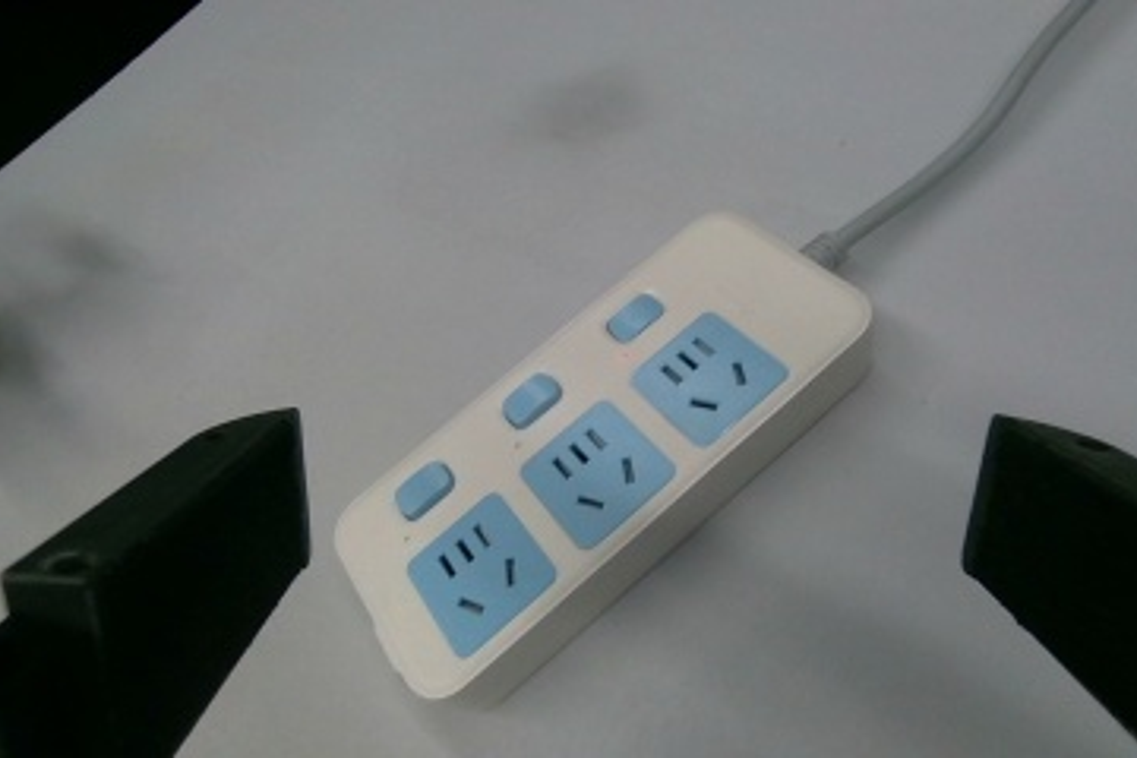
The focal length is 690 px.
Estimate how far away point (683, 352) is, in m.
0.20
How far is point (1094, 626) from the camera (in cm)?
7.5
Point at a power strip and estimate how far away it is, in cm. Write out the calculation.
Position in the image: (529, 513)
Endpoints: (380, 639), (824, 269)
Span in the image = √((824 - 380)² + (639 - 269)²) = 578 px
Physical span ≈ 16.7 cm
Distance from the camera = focal length · physical span / span in the image = 690 · 16.7 / 578 = 19.9 cm
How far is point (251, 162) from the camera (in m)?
0.39
